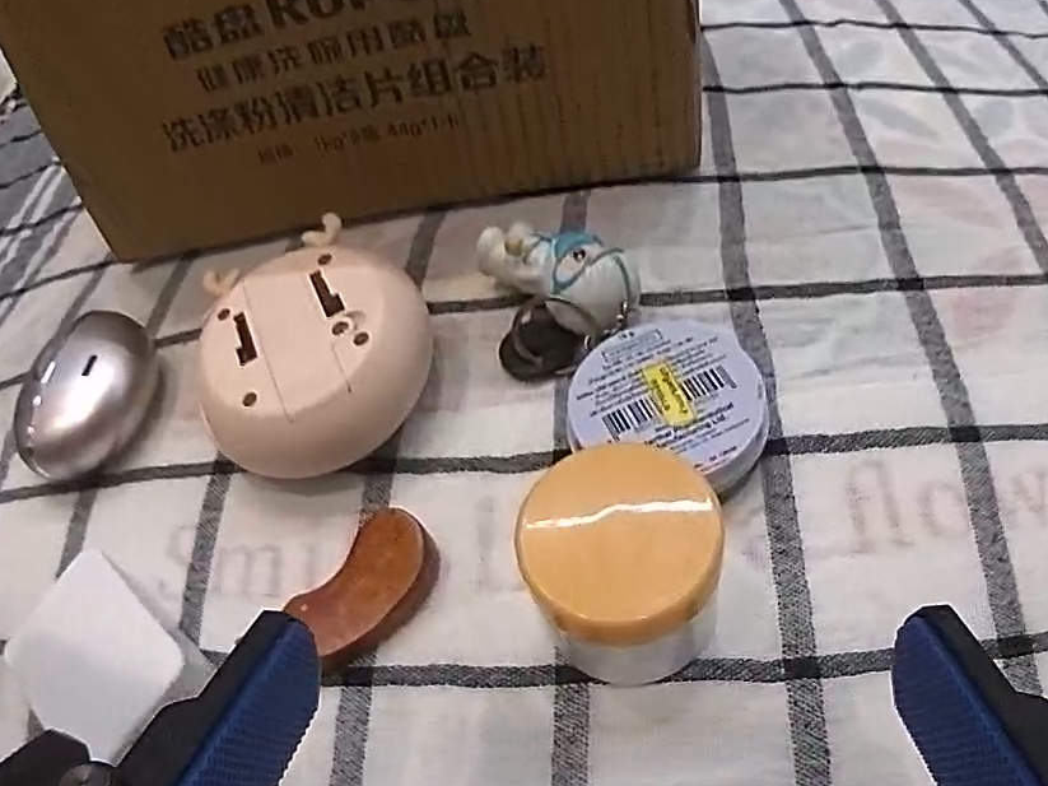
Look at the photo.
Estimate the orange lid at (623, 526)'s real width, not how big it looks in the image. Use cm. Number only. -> 3.9
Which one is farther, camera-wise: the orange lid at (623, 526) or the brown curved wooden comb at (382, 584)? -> brown curved wooden comb
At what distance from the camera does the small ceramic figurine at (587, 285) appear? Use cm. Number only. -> 21.0
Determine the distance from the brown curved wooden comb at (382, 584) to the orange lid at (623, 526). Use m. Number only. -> 0.066
